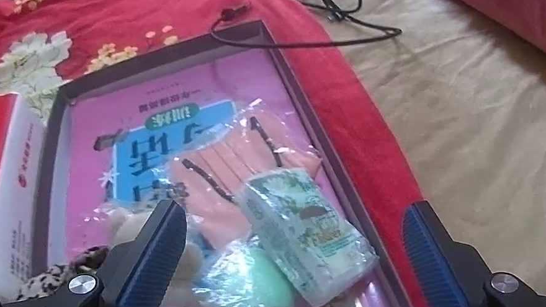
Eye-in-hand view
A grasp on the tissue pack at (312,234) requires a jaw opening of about four centimetres.
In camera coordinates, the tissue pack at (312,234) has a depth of nineteen centimetres.
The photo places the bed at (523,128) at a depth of twenty-eight centimetres.
